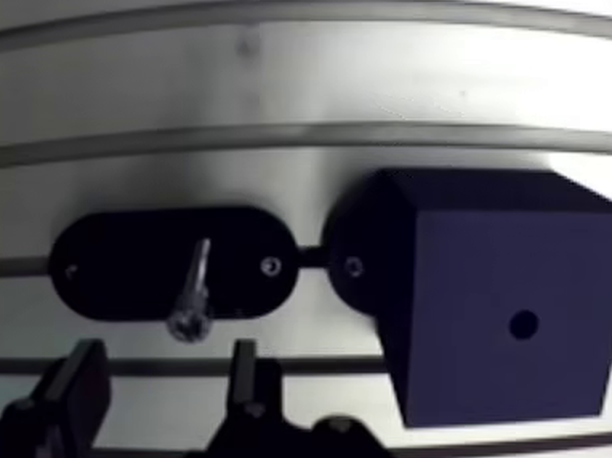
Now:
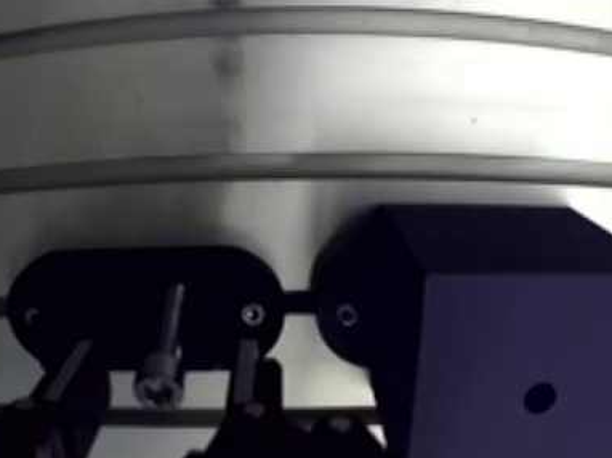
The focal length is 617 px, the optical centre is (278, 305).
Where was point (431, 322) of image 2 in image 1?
[424, 254]
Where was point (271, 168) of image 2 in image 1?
[286, 138]
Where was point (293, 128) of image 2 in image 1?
[305, 102]
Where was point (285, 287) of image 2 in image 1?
[300, 243]
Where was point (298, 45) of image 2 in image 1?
[310, 30]
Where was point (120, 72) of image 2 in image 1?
[154, 54]
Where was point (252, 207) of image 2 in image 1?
[270, 171]
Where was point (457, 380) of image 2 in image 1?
[449, 307]
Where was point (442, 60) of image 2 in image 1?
[435, 41]
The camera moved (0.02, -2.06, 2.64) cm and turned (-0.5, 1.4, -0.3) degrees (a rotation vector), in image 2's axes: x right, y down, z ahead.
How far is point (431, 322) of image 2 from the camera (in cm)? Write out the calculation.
Match in image 1: (424, 254)
Lens distortion: small
Without the rotation = (424, 254) rotated by (0.5, -1.4, 0.3) degrees = (409, 250)
Disparity in y = 250 − 322 = -72 px
Pixels from centre = 250 − 305 = -55 px
Depth = (focal length × move down − pixels from centre × move ahead) / disparity = (617 × (-2.06) − (-55) × 2.64) / (-72) = (-1271.02 − (-145.2)) / (-72) = -1125.82 / (-72) = 15.6 cm
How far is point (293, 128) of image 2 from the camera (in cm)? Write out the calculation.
Match in image 1: (305, 102)
Lens distortion: too large to triangulate
Depth ≈ 20.0 cm
